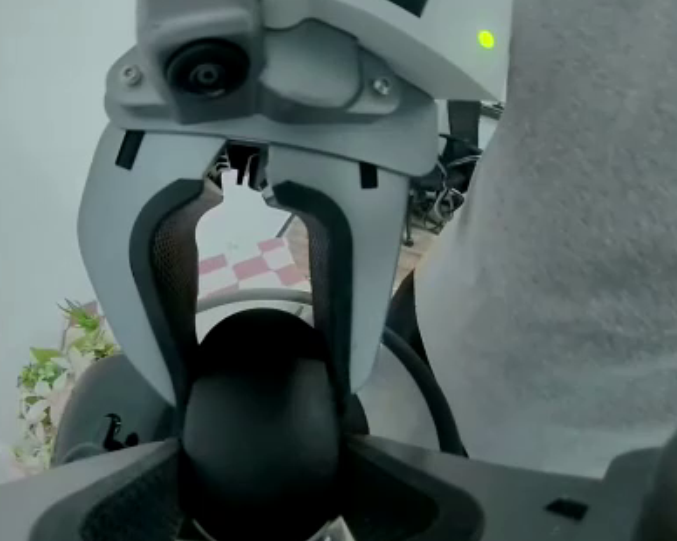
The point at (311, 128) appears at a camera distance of 9.1 cm.
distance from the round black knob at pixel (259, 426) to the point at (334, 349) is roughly 4.7 cm
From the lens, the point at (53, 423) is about 15.5 cm away.
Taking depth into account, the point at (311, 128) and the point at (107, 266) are 9.4 cm apart.
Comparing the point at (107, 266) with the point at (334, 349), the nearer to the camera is the point at (107, 266).
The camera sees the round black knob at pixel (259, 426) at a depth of 7.4 cm.
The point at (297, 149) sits 9.4 cm from the camera.
